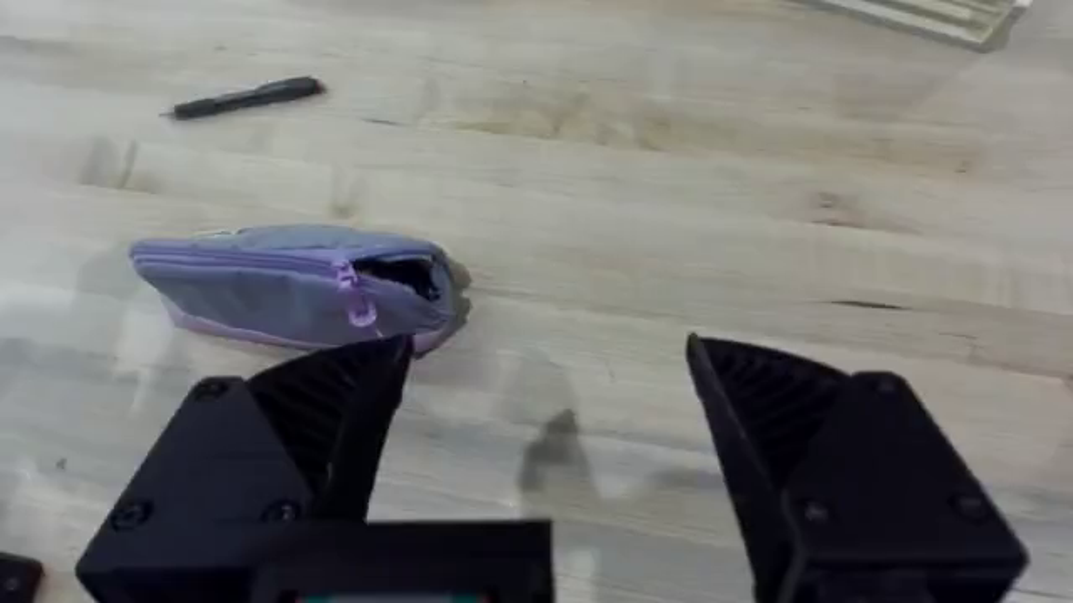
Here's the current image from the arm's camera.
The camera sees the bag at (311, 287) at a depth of 38.6 cm.
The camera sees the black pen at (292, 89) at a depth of 52.4 cm.
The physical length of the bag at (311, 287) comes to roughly 21.1 cm.
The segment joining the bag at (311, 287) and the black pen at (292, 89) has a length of 23.0 cm.
